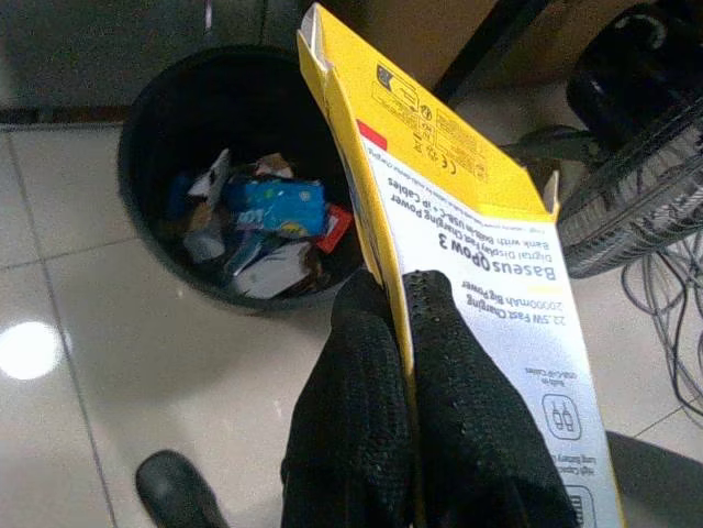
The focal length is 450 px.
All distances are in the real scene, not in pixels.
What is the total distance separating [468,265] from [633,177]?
44.8 centimetres

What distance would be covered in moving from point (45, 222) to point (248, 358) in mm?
325

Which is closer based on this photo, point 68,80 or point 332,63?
point 332,63

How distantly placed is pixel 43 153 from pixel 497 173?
2.164 feet

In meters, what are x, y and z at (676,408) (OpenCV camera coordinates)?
(0.597, 0.271, 0.815)

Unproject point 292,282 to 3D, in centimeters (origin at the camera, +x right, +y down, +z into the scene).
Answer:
(-7.4, 2.3, 53.1)

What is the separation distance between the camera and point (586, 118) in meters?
0.67

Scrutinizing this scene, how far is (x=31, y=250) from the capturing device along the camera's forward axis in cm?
57.4

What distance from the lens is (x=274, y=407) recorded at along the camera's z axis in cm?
59.4

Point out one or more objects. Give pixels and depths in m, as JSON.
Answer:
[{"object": "box", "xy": [482, 242], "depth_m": 0.137}, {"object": "bin", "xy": [144, 144], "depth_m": 0.416}]

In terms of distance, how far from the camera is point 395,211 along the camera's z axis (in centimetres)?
10.9

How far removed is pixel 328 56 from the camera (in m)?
0.11

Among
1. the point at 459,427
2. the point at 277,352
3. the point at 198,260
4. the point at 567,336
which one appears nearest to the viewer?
the point at 459,427

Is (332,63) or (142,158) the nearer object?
(332,63)

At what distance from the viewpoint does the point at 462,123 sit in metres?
0.16

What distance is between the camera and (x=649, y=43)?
22.07 inches

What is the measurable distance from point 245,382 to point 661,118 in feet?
1.89

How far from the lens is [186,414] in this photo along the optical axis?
568 mm
